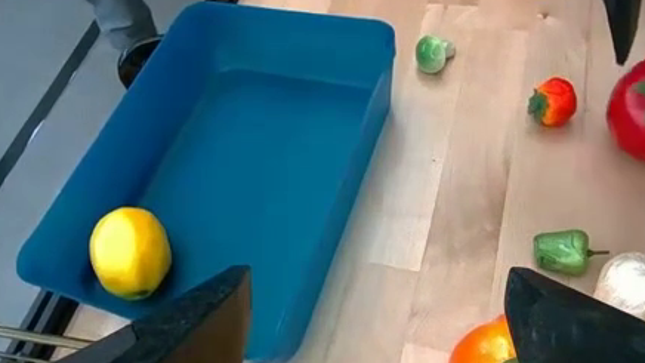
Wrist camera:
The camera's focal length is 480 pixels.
To push the yellow lemon toward the gripper, which side of it should your hand go on, left or right, as seen from the camera?
(A) left (B) right
Answer: A
Which side should I shove the yellow lemon from, left or right, so it slides out of the frame across the more distant side edge?
(A) left (B) right
Answer: A
